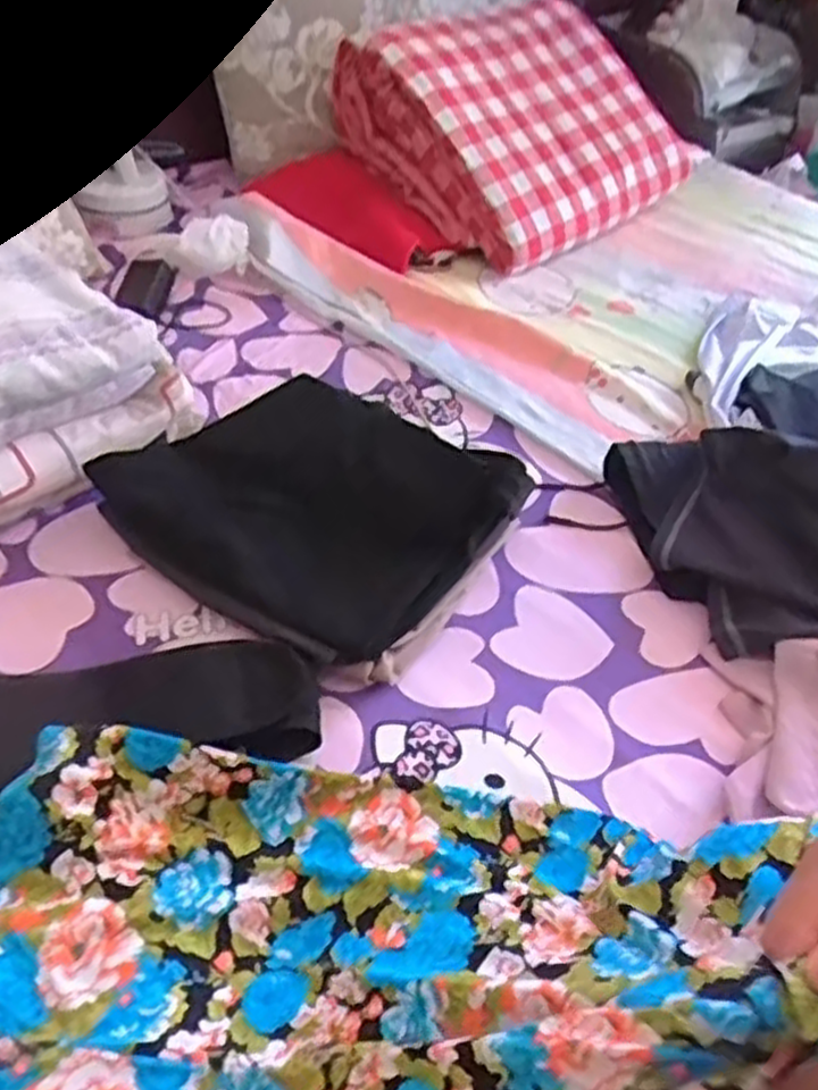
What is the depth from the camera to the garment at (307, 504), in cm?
81.9
